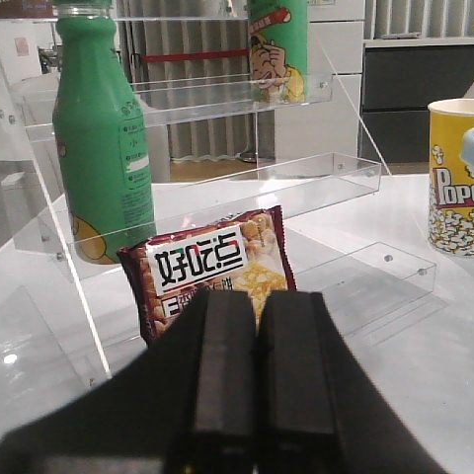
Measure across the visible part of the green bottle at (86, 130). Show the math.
Real size ≈ 6.4 cm
Edges: (54, 134), (145, 125)
Size in the image = √((145 - 54)² + (134 - 125)²) = 91 px
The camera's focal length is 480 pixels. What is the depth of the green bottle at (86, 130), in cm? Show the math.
Distance from the camera = focal length · real size / size in the image = 480 · 6.4 / 91 = 33.8 cm
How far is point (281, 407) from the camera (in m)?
0.072
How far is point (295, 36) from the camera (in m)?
0.513
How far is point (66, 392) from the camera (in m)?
0.392
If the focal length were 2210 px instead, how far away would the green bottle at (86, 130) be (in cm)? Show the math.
Distance from the camera = focal length · real size / size in the image = 2210 · 6.4 / 91 = 155.4 cm
